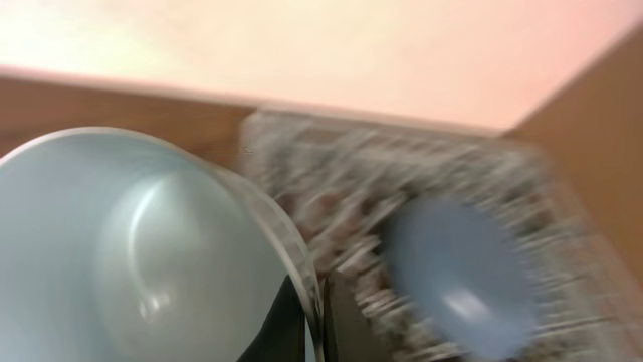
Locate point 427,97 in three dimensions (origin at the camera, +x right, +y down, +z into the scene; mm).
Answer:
(202, -152, 604)

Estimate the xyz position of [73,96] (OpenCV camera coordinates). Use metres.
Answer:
(-0.317, -0.108, 0.418)

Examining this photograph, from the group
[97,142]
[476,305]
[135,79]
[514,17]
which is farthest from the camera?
[514,17]

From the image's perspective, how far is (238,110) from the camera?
51.5 cm

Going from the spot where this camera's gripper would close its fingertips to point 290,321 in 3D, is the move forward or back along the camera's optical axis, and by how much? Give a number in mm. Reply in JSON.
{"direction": "back", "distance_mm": 20}

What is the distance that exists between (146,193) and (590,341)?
0.555 m

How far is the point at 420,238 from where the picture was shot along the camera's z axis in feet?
1.159

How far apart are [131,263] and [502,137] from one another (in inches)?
33.07

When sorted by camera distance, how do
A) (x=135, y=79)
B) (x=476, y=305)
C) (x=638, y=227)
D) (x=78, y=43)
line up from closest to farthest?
(x=476, y=305) < (x=78, y=43) < (x=135, y=79) < (x=638, y=227)

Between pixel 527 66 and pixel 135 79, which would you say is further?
pixel 527 66

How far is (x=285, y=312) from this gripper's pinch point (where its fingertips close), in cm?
2.0

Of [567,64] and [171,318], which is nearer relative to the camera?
[171,318]

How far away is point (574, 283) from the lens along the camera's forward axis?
17.85 inches

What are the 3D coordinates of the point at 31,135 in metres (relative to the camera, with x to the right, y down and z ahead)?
(-0.327, -0.050, 0.367)

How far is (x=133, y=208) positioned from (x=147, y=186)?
0.013 metres

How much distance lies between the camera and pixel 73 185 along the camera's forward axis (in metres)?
0.123

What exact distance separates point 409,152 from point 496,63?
0.267m

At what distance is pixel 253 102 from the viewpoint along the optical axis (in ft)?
1.700

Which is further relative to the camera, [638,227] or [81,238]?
[638,227]

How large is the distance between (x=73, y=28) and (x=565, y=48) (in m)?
0.757

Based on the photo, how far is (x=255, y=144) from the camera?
402 millimetres

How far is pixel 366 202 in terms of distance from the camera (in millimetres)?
465

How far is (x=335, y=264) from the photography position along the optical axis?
399 mm

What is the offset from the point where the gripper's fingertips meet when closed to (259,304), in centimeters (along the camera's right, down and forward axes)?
(-2.1, 1.1, 2.5)

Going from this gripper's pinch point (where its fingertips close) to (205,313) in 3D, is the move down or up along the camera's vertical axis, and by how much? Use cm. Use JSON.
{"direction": "down", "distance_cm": 1.9}

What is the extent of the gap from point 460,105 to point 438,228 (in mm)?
376

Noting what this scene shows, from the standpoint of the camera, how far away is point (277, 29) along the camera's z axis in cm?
42.8
